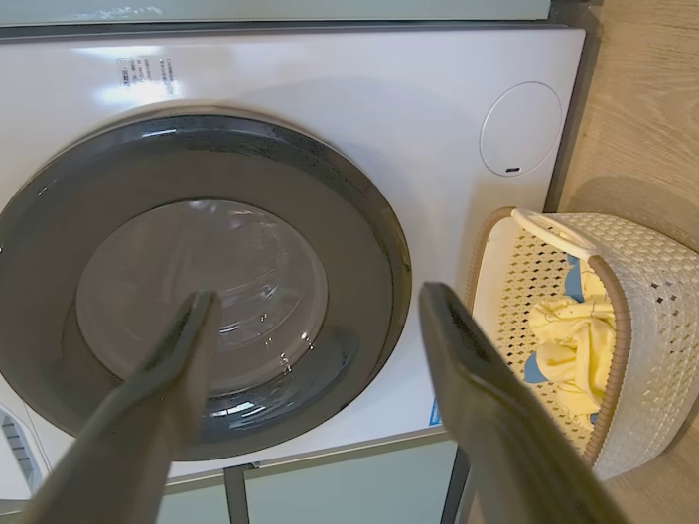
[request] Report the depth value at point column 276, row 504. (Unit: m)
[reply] 0.806
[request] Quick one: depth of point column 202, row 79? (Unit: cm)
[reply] 45.2
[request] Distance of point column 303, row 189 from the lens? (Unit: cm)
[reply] 50.3
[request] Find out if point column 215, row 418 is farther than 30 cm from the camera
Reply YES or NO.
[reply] YES
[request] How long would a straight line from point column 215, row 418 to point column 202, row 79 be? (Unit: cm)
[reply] 44.1
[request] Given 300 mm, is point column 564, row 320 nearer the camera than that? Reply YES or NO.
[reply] NO
